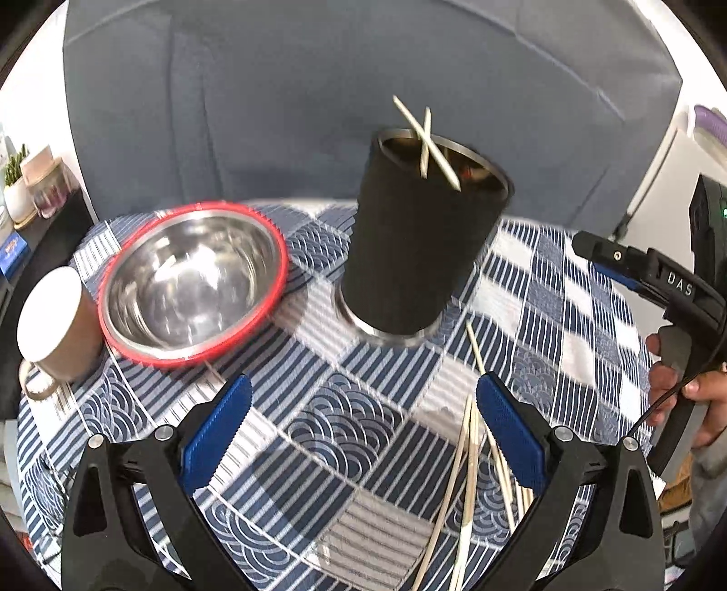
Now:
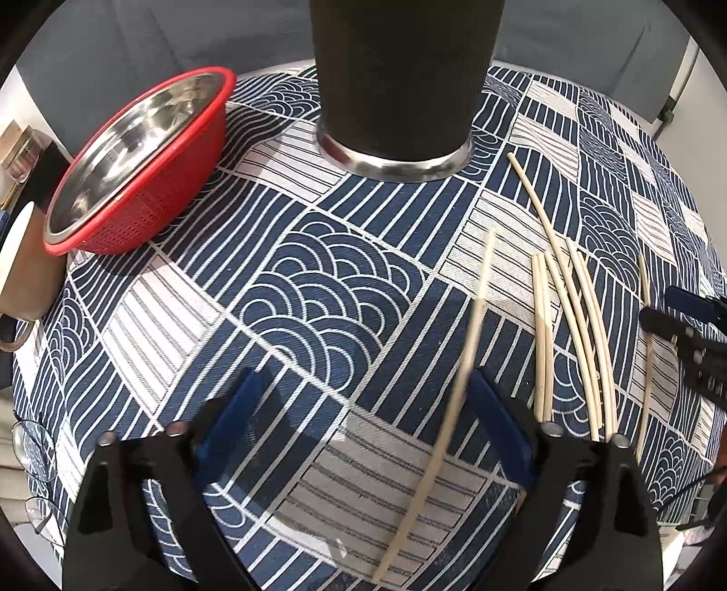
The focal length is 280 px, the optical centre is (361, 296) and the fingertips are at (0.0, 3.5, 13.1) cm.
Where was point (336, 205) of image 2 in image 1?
[351, 366]
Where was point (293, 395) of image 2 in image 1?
[325, 483]
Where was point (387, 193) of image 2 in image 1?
[382, 357]
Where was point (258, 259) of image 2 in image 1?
[299, 398]
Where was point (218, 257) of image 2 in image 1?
[269, 390]
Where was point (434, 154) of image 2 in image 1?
[415, 330]
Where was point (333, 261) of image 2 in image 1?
[350, 408]
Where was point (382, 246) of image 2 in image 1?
[379, 398]
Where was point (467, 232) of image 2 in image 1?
[430, 388]
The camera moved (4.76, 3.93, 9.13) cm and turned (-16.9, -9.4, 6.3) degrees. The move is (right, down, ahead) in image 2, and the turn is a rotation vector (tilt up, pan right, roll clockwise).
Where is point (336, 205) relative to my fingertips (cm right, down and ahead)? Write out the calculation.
Match in image 1: (351, 366)
Lens distortion: too large to triangulate
Estimated depth ~ 15.2 cm
Right of the camera ~ -1.5 cm
Down from the camera ~ -5.2 cm
Offset = (right, down, depth) - fingertips = (-1.5, -5.2, 15.2) - (0.0, 3.5, 13.1) = (-1.5, -8.7, 2.1) cm
If I closed now, would that point be between the fingertips? no
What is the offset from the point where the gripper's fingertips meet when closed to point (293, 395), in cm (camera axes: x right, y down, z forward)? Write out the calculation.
Match in image 1: (325, 483)
Lens distortion: large, but it has little effect on this depth
Without the rotation = (325, 483) rotated by (16.9, 9.4, -6.3) degrees = (387, 381)
Shift in x = 387 - 293 = 94 px
Pixels from centre = 387 - 361 = 26 px
Depth = (focal length * move right - pixels from centre * move ahead) / shift = (280 * 4.76 - 26 * 9.13) / 94 = (1332.8 - 237.38) / 94 = 1095.42 / 94 = 11.7 cm
Right of the camera ~ -3.0 cm
Down from the camera ~ 4.4 cm
Offset = (right, down, depth) - fingertips = (-3.0, 4.4, 11.7) - (0.0, 3.5, 13.1) = (-3.0, 0.9, -1.4) cm
If I closed now, would that point be between the fingertips? maybe
